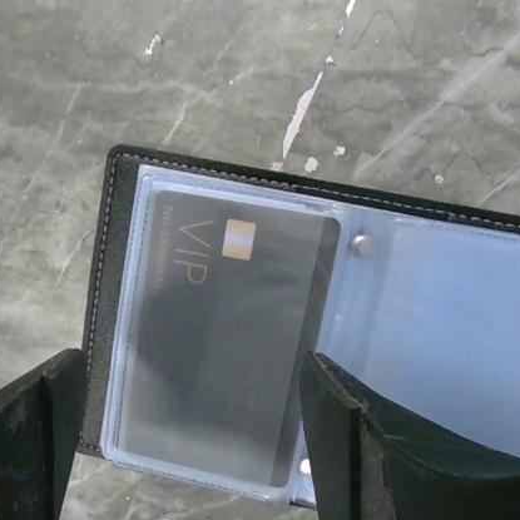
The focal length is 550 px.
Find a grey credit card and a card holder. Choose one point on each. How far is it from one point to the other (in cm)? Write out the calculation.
Grey credit card: pixel (223, 332), depth ≈ 16.7 cm
Card holder: pixel (478, 307), depth ≈ 15.1 cm
Offset in the image plane ≈ 7.1 cm
Depth offset = 16.7 - 15.1 = 1.6 cm
Distance = sqrt(offset in the image plane^2 + depth offset^2) = sqrt(7.1^2 + 1.6^2) = 7.3 cm
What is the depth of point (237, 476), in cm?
17.8
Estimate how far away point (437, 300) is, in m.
0.153
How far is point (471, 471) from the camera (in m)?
0.065
